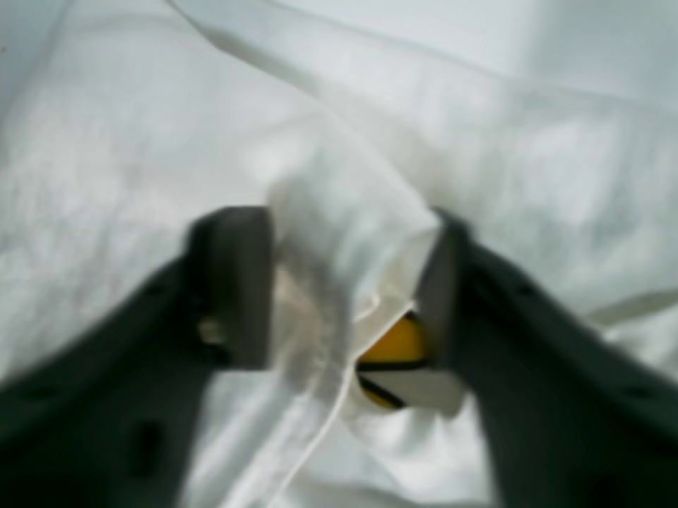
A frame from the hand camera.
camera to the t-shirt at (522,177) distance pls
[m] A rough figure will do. Approx. 0.14 m
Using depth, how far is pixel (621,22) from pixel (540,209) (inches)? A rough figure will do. Approx. 3 in
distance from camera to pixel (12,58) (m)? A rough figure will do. Approx. 0.23 m
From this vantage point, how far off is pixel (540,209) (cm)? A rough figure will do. Approx. 13 cm
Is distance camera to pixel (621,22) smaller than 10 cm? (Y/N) N
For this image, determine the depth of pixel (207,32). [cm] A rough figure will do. Approx. 18 cm
